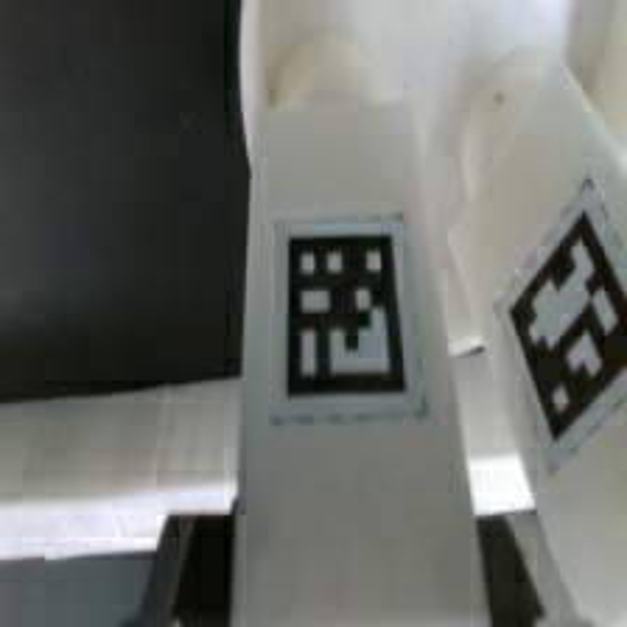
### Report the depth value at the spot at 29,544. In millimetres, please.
Maybe 174 millimetres.

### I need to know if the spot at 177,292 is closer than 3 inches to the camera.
no

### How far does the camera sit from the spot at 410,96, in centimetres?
It's 13.2 centimetres away.

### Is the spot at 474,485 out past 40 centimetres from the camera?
no

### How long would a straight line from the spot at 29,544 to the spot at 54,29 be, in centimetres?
The distance is about 11.3 centimetres.

